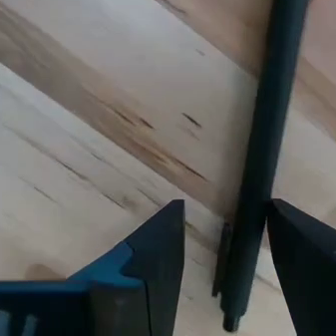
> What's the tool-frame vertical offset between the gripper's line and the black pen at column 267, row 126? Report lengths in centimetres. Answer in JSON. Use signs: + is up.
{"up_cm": 2.9}
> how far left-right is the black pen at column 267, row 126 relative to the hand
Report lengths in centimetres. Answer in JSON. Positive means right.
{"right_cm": 1.0}
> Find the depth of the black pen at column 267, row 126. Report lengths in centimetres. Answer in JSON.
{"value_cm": 10.1}
